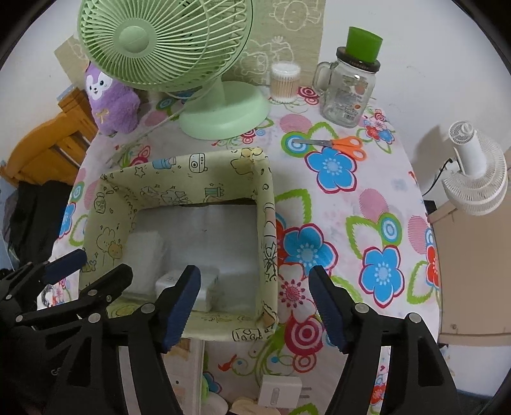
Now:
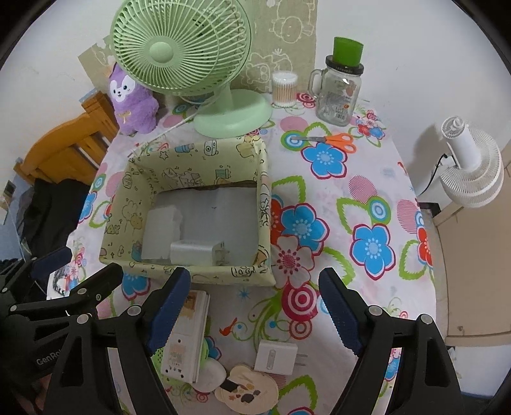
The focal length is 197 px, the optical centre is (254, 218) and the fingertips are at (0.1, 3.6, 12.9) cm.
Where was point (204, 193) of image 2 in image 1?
[192, 211]
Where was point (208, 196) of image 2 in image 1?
[196, 216]
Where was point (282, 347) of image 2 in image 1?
[287, 384]
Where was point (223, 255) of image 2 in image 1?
[218, 297]
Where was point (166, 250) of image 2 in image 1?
[150, 286]
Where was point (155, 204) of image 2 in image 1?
[135, 225]
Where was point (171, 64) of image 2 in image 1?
[148, 54]
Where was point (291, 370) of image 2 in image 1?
[295, 404]
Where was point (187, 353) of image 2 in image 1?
[187, 394]
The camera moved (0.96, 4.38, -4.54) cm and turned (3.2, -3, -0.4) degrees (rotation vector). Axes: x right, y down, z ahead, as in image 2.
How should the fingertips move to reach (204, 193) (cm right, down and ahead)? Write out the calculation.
Same point in image 1: (192, 211)
Lens distortion: small
Corrected for the turn = (192, 211) rotated by (-3.2, 3, 0.4) degrees = (203, 222)
Disparity in y = 222 - 193 = 29 px
Pixels from centre = 222 - 218 = 4 px
Depth = (focal length × move down - pixels from centre × move ahead) / disparity = (197 × 4.38 - 4 × (-4.54)) / 29 = (862.86 - (-18.16)) / 29 = 881.02 / 29 = 30.4 cm
Right of the camera ≈ -7.8 cm
Down from the camera ≈ -4.0 cm
From the fingertips = (right, down, depth) - fingertips = (-7.8, -4.0, 30.4) - (0.1, 3.6, 12.9) = (-7.9, -7.6, 17.5) cm
Between the fingers? no
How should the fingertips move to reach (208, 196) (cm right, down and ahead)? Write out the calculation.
Same point in image 1: (196, 216)
Lens distortion: small
Corrected for the turn = (196, 216) rotated by (-3.2, 3, 0.4) degrees = (207, 227)
Disparity in y = 227 - 196 = 31 px
Pixels from centre = 227 - 218 = 9 px
Depth = (focal length × move down - pixels from centre × move ahead) / disparity = (197 × 4.38 - 9 × (-4.54)) / 31 = (862.86 - (-40.86)) / 31 = 903.72 / 31 = 29.2 cm
Right of the camera = (x - centre x) × depth / focal length = (208 - 254) × 29.2 / 197 = -6.8 cm
Down from the camera = (y - centre y) × depth / focal length = (196 - 218) × 29.2 / 197 = -3.3 cm
From the fingertips = (right, down, depth) - fingertips = (-6.8, -3.3, 29.2) - (0.1, 3.6, 12.9) = (-6.9, -6.9, 16.3) cm
Between the fingers? no
